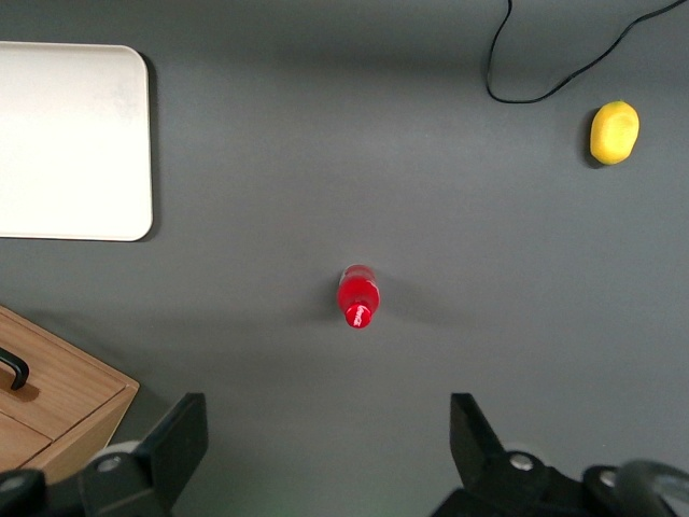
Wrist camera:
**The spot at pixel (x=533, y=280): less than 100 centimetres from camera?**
Yep.

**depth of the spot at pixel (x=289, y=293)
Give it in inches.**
About 24.4 inches.

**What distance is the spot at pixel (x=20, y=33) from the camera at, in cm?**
About 56.8 centimetres.

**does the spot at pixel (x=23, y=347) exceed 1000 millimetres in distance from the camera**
Nope.

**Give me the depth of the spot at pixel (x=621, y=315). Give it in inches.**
About 24.6 inches.

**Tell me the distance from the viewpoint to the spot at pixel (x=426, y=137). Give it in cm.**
About 58.7 centimetres.

